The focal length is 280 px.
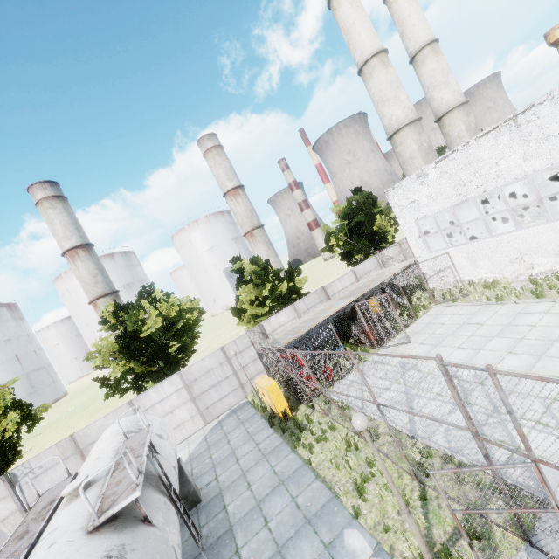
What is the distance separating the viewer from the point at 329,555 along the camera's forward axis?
6.71 m

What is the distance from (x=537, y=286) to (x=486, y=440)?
12970 mm

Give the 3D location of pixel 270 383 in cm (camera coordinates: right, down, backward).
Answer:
(-43, 481, -1299)

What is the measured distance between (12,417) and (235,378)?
40.6 ft

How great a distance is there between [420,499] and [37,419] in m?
20.3

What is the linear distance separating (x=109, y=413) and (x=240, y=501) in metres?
9.84

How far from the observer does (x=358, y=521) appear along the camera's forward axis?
7.19 meters

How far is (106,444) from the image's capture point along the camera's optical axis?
9.29m

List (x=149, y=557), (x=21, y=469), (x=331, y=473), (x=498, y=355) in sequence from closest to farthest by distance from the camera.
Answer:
(x=149, y=557) → (x=331, y=473) → (x=498, y=355) → (x=21, y=469)

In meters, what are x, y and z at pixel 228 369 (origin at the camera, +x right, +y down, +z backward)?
(-3.28, 5.81, -17.95)

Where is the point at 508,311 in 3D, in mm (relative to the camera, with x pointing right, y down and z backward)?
(10619, 1477, -12945)

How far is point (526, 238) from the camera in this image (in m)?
14.2

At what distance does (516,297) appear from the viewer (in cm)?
1359

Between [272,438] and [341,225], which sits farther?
[341,225]

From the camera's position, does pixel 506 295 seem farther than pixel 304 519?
Yes

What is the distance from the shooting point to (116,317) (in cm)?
1881

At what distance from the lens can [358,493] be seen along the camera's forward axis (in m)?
7.68

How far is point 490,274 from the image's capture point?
648 inches

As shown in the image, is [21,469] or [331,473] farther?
[21,469]

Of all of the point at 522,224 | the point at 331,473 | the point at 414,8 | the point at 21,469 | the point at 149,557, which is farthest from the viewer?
the point at 414,8

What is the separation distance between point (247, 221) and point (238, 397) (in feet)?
179

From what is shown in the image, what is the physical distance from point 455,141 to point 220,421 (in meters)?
31.1

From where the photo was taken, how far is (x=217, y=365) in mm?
17734
